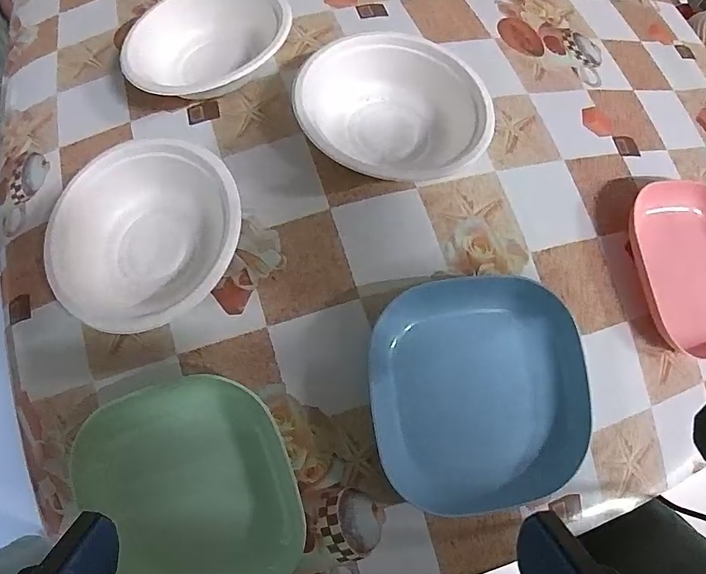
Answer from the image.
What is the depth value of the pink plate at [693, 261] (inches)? around 11.5 inches
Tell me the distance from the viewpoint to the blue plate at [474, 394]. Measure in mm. around 251 millimeters
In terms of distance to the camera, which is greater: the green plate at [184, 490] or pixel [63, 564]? the green plate at [184, 490]
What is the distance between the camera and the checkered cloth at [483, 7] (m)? around 0.324 meters
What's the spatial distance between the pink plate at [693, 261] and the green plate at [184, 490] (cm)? around 37.5 centimeters
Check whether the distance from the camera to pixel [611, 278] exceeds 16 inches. no
